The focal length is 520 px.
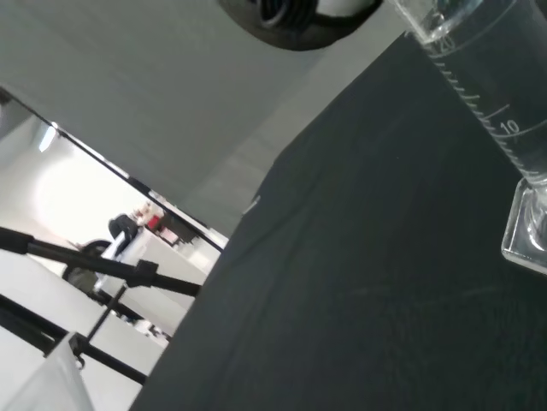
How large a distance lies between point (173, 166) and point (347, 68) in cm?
83.2

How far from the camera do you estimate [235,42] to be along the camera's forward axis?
1.518 meters

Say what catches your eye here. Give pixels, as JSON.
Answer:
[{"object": "cylinder", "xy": [487, 95]}]

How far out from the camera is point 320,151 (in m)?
0.657

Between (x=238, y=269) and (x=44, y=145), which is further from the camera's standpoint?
(x=44, y=145)

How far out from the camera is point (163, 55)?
1.616m

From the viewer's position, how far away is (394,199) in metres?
0.365

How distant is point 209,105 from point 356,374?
5.083 feet

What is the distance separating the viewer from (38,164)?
19.246 feet

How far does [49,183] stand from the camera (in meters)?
5.874

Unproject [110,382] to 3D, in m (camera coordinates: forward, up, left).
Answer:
(1.877, -0.628, 0.589)

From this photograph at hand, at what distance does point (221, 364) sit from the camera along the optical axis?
436mm

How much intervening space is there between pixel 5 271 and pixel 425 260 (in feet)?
7.718

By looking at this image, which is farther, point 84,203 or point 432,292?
point 84,203

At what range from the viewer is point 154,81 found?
67.22 inches

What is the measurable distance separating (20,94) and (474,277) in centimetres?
201.1

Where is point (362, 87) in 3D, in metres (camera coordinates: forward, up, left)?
(0.713, 0.162, -0.118)

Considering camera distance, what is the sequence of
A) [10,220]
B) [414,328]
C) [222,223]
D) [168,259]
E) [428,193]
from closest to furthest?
[414,328]
[428,193]
[222,223]
[168,259]
[10,220]
